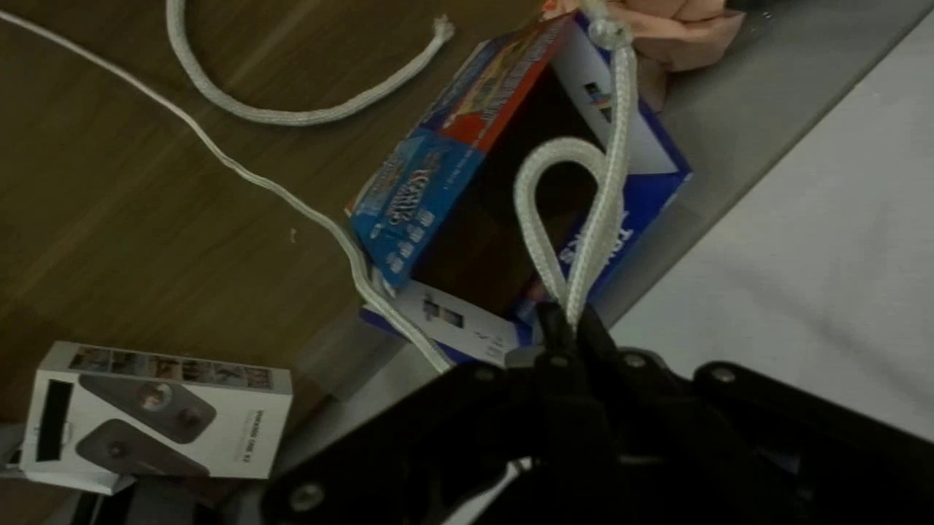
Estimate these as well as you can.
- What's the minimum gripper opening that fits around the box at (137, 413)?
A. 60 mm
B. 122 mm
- B. 122 mm
